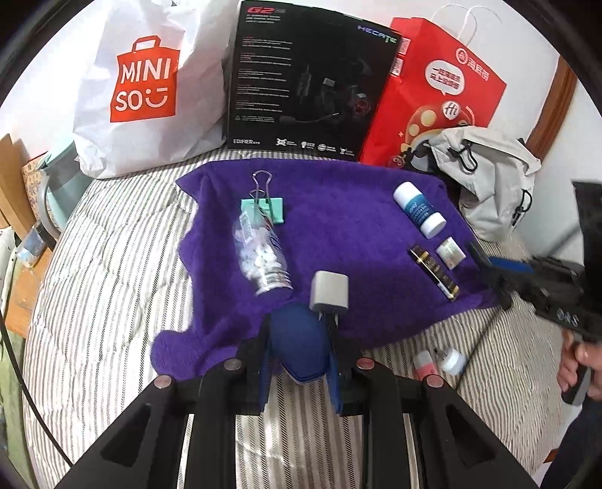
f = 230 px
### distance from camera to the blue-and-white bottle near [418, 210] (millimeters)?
267 mm

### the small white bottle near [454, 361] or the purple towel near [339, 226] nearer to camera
the small white bottle

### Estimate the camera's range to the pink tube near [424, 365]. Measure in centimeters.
16.3 cm

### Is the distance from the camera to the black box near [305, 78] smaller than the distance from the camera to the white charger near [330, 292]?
no

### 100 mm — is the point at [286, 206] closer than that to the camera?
no

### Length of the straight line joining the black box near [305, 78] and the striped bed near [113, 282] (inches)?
12.9 in

